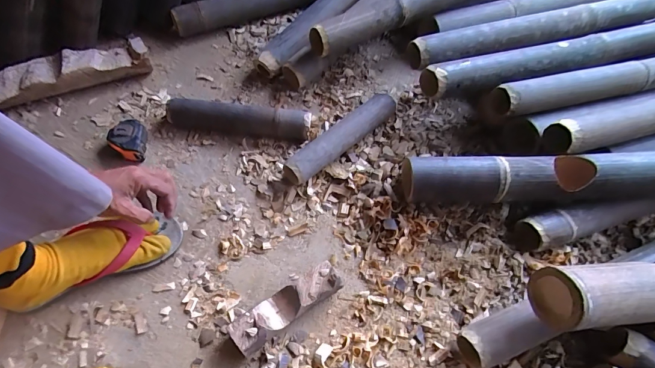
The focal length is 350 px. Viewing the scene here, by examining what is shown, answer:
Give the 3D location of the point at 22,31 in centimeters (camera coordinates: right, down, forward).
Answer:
(-53.5, -26.7, 58.2)

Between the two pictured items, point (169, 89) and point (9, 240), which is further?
point (169, 89)

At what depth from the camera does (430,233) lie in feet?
1.795

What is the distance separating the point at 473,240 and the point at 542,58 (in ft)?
1.052

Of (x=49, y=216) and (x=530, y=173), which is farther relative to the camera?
(x=530, y=173)

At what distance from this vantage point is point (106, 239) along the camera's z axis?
0.449m

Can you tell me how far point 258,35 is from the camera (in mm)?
760

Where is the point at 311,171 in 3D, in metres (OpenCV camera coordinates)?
(-0.028, -0.020, 0.555)

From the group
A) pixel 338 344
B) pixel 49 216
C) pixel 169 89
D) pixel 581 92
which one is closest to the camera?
pixel 49 216

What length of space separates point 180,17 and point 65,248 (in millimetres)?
497

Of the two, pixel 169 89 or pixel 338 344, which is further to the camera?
pixel 169 89

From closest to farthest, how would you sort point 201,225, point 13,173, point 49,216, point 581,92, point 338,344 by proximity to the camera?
point 13,173
point 49,216
point 338,344
point 201,225
point 581,92

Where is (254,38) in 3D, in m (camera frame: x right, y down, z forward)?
(-0.160, -0.315, 0.753)

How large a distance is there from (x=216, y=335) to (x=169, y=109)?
0.377 m

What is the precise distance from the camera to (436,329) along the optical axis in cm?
48.5

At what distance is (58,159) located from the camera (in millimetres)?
266

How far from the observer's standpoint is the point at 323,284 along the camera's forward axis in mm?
474

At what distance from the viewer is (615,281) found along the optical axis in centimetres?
39.7

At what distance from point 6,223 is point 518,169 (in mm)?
590

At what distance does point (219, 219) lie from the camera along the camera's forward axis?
53.3 cm

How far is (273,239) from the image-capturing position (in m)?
0.529

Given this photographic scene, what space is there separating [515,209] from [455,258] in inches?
5.29

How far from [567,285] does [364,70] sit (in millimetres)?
508
